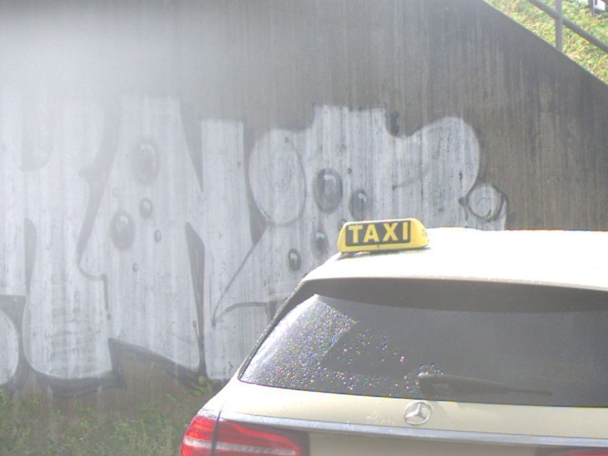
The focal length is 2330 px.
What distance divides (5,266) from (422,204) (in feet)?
13.9

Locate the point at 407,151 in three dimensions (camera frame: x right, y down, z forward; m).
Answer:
(0.75, -0.55, 16.94)

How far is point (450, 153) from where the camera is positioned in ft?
56.8

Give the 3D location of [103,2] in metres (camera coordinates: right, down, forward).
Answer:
(-1.25, -1.40, 14.56)

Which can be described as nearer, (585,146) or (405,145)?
(405,145)

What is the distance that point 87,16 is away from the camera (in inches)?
569

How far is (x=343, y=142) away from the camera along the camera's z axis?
16.4 meters

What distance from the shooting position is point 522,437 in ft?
20.6

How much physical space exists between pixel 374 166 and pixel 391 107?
1.53ft

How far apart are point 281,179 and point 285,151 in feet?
0.67

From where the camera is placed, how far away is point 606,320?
6509 millimetres

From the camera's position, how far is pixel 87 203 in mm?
14416

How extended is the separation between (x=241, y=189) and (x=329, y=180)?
0.97 metres

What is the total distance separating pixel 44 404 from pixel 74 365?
44cm

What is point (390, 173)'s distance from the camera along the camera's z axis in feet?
55.2

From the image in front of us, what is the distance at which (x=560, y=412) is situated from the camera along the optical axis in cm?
629

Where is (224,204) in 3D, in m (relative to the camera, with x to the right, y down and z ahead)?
(-0.53, -0.15, 15.47)

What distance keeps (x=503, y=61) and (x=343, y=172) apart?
2094 millimetres

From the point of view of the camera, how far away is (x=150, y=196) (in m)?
14.9
